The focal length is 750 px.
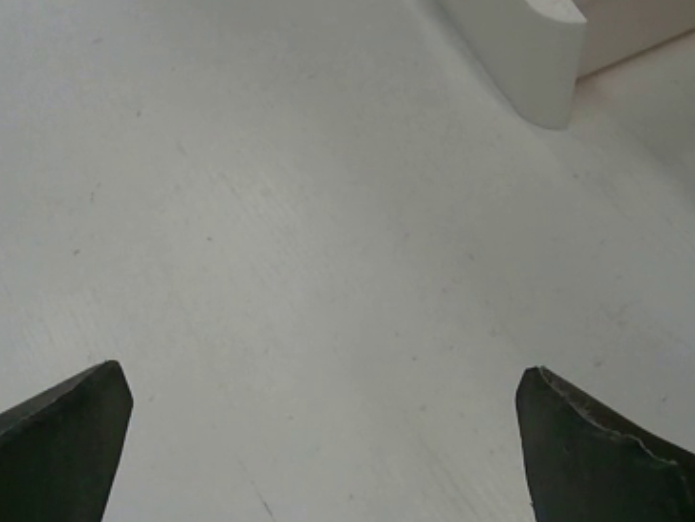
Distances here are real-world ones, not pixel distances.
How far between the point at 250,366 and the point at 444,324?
93mm

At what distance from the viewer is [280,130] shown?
0.408 metres

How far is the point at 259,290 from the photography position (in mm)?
365

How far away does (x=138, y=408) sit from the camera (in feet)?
1.134

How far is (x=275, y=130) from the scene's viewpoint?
40.8 centimetres

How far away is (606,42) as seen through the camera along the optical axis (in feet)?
1.216

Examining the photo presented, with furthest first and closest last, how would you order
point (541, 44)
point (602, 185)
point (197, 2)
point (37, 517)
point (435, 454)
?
1. point (197, 2)
2. point (602, 185)
3. point (541, 44)
4. point (435, 454)
5. point (37, 517)

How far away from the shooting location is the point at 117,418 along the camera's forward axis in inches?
5.60

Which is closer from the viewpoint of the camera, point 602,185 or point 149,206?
point 602,185

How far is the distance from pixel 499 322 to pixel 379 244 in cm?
7.0

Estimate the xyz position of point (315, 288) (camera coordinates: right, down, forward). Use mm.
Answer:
(-16, 14, 362)

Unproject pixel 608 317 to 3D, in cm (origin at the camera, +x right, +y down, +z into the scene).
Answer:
(11.8, 2.6, 33.5)

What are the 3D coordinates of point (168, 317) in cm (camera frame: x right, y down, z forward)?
(-8.8, 2.8, 36.5)

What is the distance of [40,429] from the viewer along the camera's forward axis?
0.108m

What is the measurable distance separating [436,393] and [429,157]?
12.6 centimetres

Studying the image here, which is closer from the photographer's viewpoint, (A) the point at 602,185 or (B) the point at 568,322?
(B) the point at 568,322

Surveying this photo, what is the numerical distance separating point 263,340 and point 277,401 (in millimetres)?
31

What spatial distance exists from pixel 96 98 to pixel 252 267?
0.153 m

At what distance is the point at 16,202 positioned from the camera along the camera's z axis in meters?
0.410

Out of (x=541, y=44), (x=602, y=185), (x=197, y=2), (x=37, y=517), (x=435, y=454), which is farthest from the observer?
(x=197, y=2)

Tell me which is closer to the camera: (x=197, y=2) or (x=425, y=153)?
(x=425, y=153)

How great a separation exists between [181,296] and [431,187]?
0.446ft

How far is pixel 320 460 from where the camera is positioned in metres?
0.323
